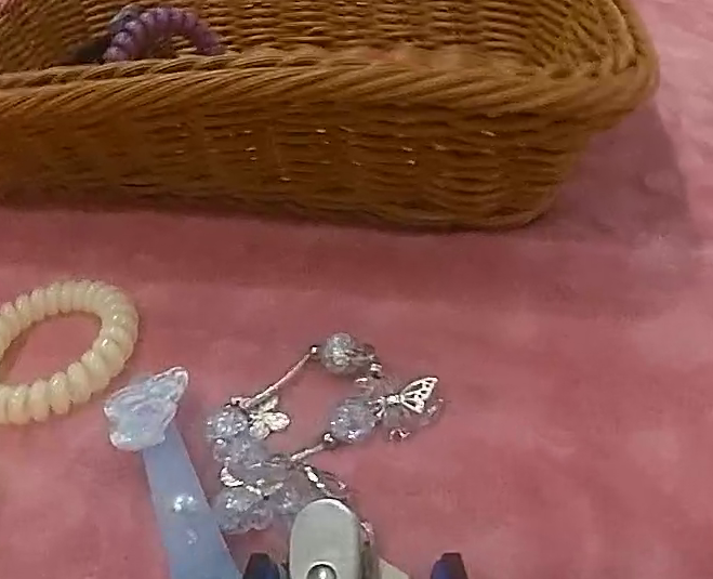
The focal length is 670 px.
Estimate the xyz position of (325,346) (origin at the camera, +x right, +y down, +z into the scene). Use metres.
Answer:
(-0.007, 0.013, 0.156)

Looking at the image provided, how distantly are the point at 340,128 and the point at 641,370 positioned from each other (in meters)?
0.098

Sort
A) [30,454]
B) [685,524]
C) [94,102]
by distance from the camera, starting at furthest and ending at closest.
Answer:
[94,102] → [30,454] → [685,524]

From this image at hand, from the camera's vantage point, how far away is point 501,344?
0.162 metres

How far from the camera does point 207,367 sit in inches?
6.37

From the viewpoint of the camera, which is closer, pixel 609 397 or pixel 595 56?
pixel 609 397

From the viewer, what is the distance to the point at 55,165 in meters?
0.213

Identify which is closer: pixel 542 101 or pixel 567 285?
pixel 542 101

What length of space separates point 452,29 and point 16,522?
0.271m

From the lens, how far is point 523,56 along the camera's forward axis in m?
0.288

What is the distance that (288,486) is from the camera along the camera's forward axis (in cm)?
13.1

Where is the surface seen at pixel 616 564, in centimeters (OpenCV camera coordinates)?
(5.1, 5.2, 11.5)

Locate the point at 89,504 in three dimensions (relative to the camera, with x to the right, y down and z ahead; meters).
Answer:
(-0.059, 0.045, 0.132)

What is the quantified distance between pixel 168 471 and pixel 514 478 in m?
0.072

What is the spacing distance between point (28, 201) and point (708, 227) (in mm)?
242

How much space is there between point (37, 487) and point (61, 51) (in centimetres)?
26.8

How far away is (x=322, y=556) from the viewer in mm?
112

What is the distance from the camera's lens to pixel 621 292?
0.573 feet

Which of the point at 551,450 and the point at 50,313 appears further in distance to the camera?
the point at 50,313

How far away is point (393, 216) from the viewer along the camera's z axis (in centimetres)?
20.1

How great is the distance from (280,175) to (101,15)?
0.214 m

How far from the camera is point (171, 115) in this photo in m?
0.176

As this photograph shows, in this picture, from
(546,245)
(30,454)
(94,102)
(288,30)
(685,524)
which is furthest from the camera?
(288,30)
